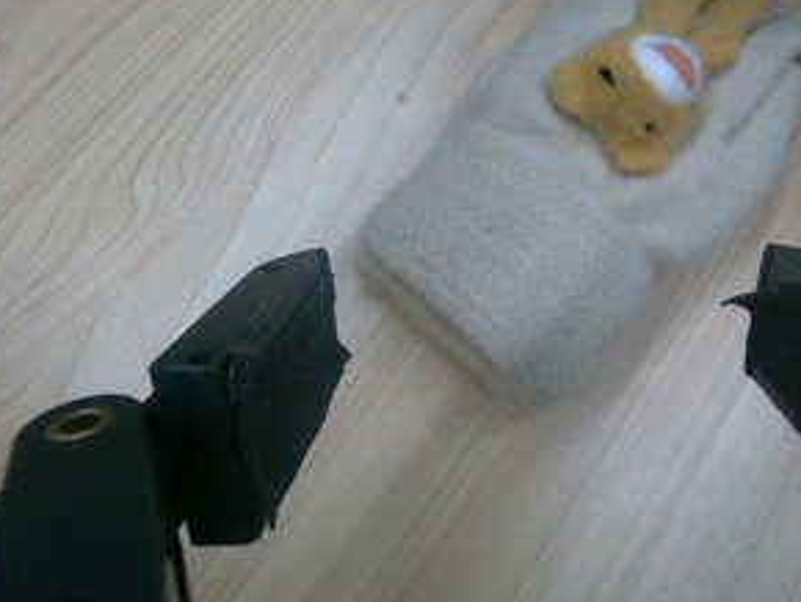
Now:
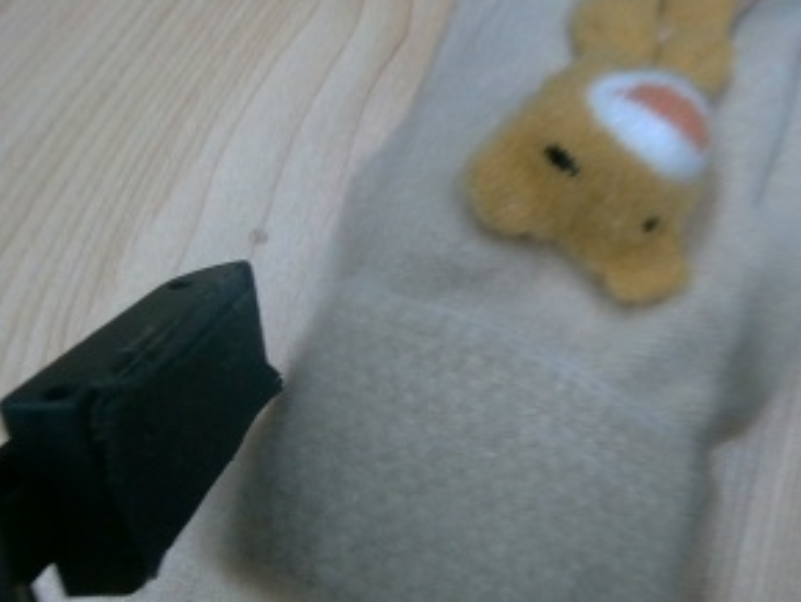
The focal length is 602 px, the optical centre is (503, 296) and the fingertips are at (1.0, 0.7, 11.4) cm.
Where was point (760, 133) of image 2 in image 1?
[741, 99]
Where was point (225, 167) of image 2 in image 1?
[388, 48]
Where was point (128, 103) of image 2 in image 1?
out of view
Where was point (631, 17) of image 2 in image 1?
[678, 5]
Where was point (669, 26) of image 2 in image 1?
[704, 18]
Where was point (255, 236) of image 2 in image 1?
[400, 97]
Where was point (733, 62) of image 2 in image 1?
[741, 52]
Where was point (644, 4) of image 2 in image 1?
out of view
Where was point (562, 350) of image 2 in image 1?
[581, 183]
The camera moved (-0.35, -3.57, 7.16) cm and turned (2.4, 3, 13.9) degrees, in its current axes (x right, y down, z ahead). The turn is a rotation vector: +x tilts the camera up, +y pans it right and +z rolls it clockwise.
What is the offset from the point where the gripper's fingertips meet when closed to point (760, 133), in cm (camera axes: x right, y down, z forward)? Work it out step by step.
In image 1: (741, 99)
Lens distortion: small
Corrected for the turn = (741, 99) rotated by (-2.4, -3, -13.9) degrees = (653, 84)
Disparity in x = 653 - 760 = -107 px
Pixels from centre = 653 - 503 = 150 px
Depth = (focal length * move right - pixels from centre * move ahead) / disparity = (602 * (-0.35) - 150 * 7.16) / (-107) = (-210.7 - 1074) / (-107) = -1284.7 / (-107) = 12.0 cm
Right of the camera = (x - centre x) * depth / focal length = (760 - 503) * 12.0 / 602 = 5.1 cm
Down from the camera = (y - centre y) * depth / focal length = (133 - 296) * 12.0 / 602 = -3.2 cm
Offset = (right, down, depth) - fingertips = (5.1, -3.2, 12.0) - (1.0, 0.7, 11.4) = (4.1, -3.9, 0.6) cm
Between the fingers? no
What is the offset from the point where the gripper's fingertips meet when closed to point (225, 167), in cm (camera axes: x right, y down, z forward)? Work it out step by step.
In image 1: (388, 48)
Lens distortion: small
Corrected for the turn = (388, 48) rotated by (-2.4, -3, -13.9) degrees = (304, 112)
Disparity in x = 304 - 225 = 79 px
Pixels from centre = 304 - 503 = -199 px
Depth = (focal length * move right - pixels from centre * move ahead) / disparity = (602 * (-0.35) - (-199) * 7.16) / 79 = (-210.7 - (-1424.84)) / 79 = 1214.14 / 79 = 15.4 cm
Right of the camera = (x - centre x) * depth / focal length = (225 - 503) * 15.4 / 602 = -7.1 cm
Down from the camera = (y - centre y) * depth / focal length = (167 - 296) * 15.4 / 602 = -3.3 cm
Offset = (right, down, depth) - fingertips = (-7.1, -3.3, 15.4) - (1.0, 0.7, 11.4) = (-8.1, -4.0, 4.0) cm
Between the fingers? no
